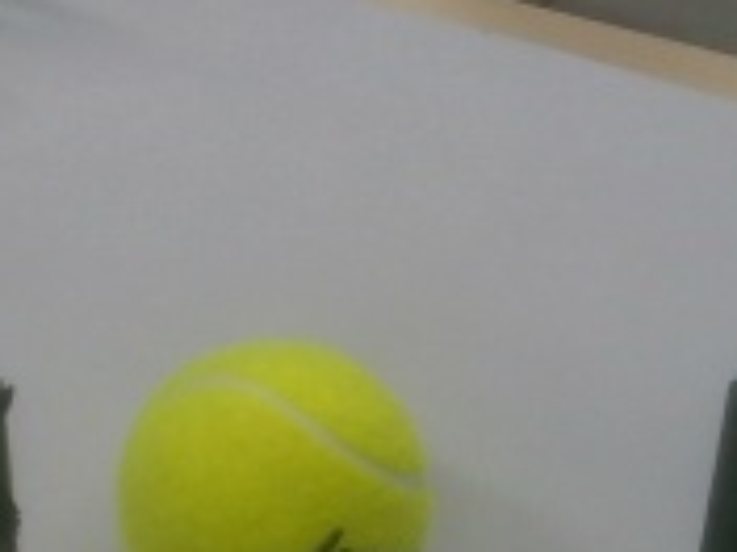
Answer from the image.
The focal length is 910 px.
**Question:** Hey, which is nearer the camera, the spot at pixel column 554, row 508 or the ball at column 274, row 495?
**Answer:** ball at column 274, row 495

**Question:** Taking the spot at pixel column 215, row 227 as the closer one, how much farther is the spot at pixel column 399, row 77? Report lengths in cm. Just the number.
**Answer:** 10.4

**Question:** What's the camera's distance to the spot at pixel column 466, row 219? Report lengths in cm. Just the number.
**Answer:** 34.7

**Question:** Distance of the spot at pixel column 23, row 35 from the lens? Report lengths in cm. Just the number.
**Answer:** 46.0

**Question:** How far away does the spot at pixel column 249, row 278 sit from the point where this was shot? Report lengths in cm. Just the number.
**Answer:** 31.1

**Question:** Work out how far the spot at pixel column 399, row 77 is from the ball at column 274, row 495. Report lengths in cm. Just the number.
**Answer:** 30.5

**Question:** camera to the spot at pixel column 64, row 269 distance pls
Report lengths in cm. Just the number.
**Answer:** 30.9

